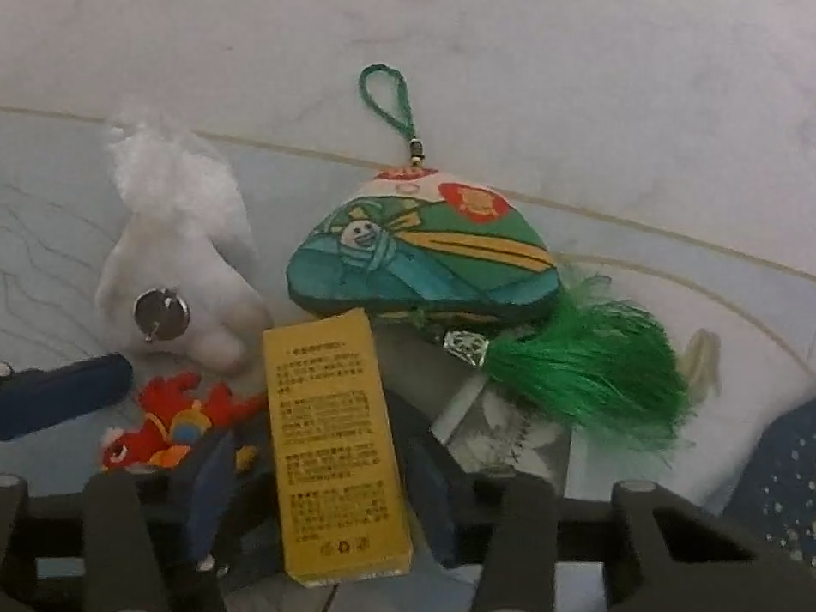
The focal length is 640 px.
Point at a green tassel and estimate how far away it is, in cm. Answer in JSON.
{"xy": [601, 366], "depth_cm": 18.4}
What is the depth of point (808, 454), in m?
0.171
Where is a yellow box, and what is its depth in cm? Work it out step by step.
Position in the image: (343, 521)
Edge pixels: (275, 456), (392, 440)
Size in pixels = √((392 − 275)² + (456 − 440)²) = 118 px
True size ≈ 2.6 cm
Distance = focal length × true size ÷ size in pixels = 640 × 2.6 ÷ 118 = 14.1 cm
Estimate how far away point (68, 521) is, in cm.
8.3
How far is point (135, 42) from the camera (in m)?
0.324
